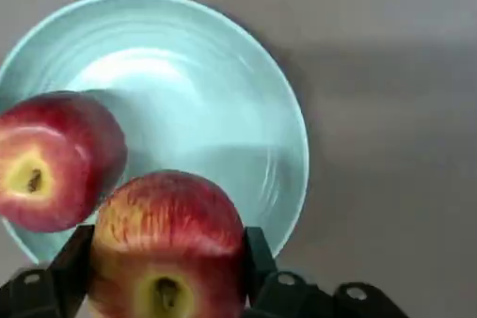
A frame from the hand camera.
1. Camera distance of the plate?
~22.9 centimeters
2. Exceeds 5 centimeters in width: the apple near (52, 153)?
yes
